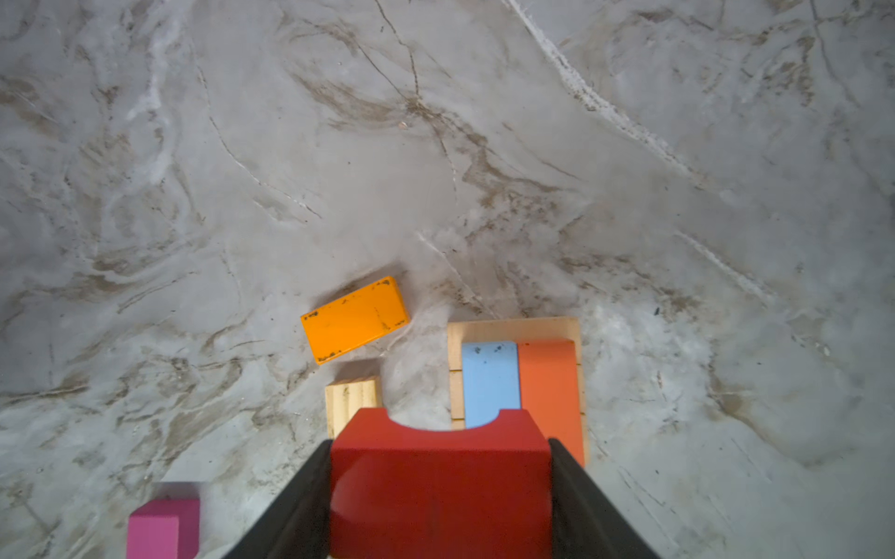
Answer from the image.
- the orange block near (368, 313) physical width (millimeters): 28
- the orange block near (368, 313) longest dimension (millimeters): 59
- range the orange block near (368, 313) to the magenta cube near (163, 525) (millimeters): 159
- the magenta cube distance from viewpoint (millimeters): 176
- foreground pick, the red block near (433, 494) vs the orange block near (368, 313): red block
